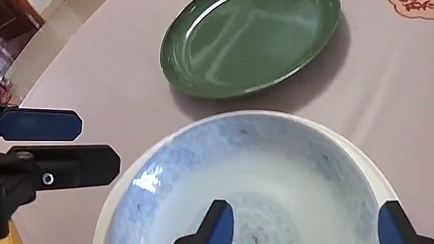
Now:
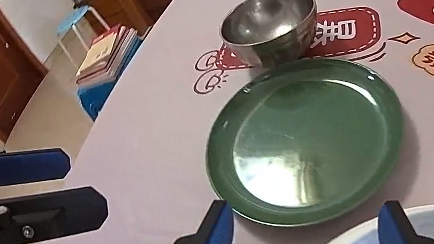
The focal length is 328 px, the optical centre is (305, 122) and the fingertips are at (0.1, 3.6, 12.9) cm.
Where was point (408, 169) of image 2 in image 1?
[319, 84]
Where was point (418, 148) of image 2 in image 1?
[340, 71]
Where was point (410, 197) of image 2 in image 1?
[302, 108]
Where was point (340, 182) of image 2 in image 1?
[249, 74]
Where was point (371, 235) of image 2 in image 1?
[232, 119]
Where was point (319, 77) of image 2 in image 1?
out of view
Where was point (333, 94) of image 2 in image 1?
[289, 2]
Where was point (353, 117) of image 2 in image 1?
[293, 26]
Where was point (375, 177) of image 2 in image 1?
[275, 77]
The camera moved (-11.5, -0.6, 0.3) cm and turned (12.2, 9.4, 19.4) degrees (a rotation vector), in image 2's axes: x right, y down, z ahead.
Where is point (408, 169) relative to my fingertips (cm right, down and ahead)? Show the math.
In image 1: (319, 84)
Lens distortion: small
Without the rotation = (319, 84) rotated by (-12.2, -9.4, -19.4) degrees = (264, 160)
Parallax in x = 264 - 408 = -144 px
Pixels from centre = 264 - 305 = -41 px
Depth = (focal length * move right - pixels from centre * move ahead) / parallax = (328 * (-11.5) - (-41) * 0.3) / (-144) = (-3772 - (-12.3)) / (-144) = -3759.7 / (-144) = 26.1 cm
Right of the camera ~ 8.5 cm
Down from the camera ~ 3.9 cm
Offset = (right, down, depth) - fingertips = (8.5, 3.9, 26.1) - (0.1, 3.6, 12.9) = (8.4, 0.3, 13.2) cm
Is that point where the fingertips would close? no
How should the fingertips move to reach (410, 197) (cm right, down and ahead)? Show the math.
In image 1: (302, 108)
Lens distortion: small
Without the rotation = (302, 108) rotated by (-12.2, -9.4, -19.4) degrees = (255, 189)
Parallax in x = 255 - 410 = -155 px
Pixels from centre = 255 - 305 = -50 px
Depth = (focal length * move right - pixels from centre * move ahead) / parallax = (328 * (-11.5) - (-50) * 0.3) / (-155) = (-3772 - (-15)) / (-155) = -3757 / (-155) = 24.2 cm
Right of the camera ~ 8.2 cm
Down from the camera ~ 5.9 cm
Offset = (right, down, depth) - fingertips = (8.2, 5.9, 24.2) - (0.1, 3.6, 12.9) = (8.1, 2.3, 11.3) cm
Is that point where the fingertips would close? no
